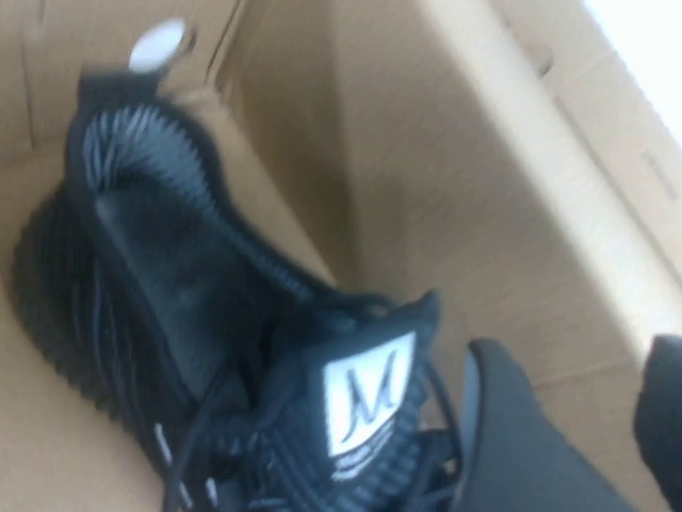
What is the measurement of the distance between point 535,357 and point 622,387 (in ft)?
0.10

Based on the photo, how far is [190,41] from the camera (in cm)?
24.6

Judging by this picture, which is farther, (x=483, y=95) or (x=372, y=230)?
(x=372, y=230)

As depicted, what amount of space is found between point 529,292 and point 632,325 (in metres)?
0.03

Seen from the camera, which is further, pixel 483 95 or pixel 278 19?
pixel 278 19

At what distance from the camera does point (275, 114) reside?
0.26 meters

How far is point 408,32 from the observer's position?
0.19 m

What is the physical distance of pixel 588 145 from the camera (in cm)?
34.3

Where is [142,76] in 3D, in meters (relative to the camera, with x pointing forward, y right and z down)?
(0.237, -0.070, -0.069)

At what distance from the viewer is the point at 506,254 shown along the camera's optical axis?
0.20m

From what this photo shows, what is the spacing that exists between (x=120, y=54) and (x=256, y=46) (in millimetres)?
52

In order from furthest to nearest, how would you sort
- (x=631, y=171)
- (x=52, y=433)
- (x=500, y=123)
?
(x=631, y=171), (x=52, y=433), (x=500, y=123)

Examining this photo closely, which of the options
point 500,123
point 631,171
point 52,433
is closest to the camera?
point 500,123

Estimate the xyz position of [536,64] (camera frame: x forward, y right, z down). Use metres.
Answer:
(0.347, 0.110, -0.107)

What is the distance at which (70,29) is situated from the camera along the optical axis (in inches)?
7.78

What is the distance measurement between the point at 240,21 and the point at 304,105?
4.1 cm

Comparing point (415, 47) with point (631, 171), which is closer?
point (415, 47)

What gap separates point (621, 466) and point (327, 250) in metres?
0.14

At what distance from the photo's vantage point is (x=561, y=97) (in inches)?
13.64

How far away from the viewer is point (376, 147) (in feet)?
0.73

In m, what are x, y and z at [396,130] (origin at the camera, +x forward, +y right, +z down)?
(0.212, 0.021, -0.044)

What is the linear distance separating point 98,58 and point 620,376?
0.643 feet

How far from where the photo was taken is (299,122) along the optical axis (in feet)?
0.82
